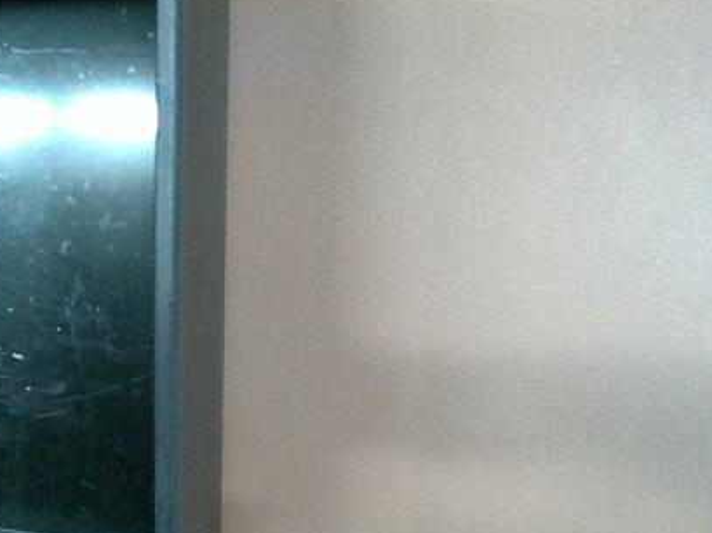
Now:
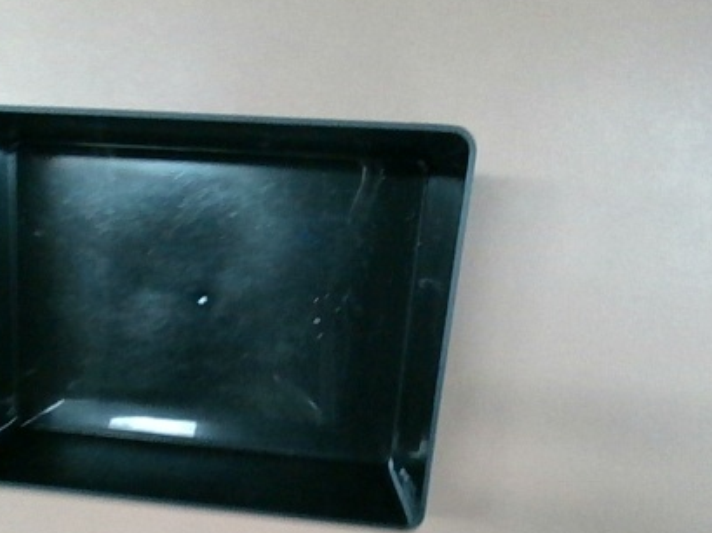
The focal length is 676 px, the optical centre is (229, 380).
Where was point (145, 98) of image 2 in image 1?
out of view
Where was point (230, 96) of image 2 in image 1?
out of view
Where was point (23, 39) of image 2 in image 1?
out of view
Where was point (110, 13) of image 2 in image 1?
out of view
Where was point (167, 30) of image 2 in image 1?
out of view
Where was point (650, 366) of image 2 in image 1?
out of view
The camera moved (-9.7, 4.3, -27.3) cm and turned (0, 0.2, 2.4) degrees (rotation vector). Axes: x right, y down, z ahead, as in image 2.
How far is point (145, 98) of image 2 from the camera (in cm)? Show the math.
In image 1: out of view, so can't triangulate
Depth by eye ≈ 48.1 cm
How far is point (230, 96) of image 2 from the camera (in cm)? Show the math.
In image 1: out of view, so can't triangulate
Depth by eye ≈ 47.4 cm
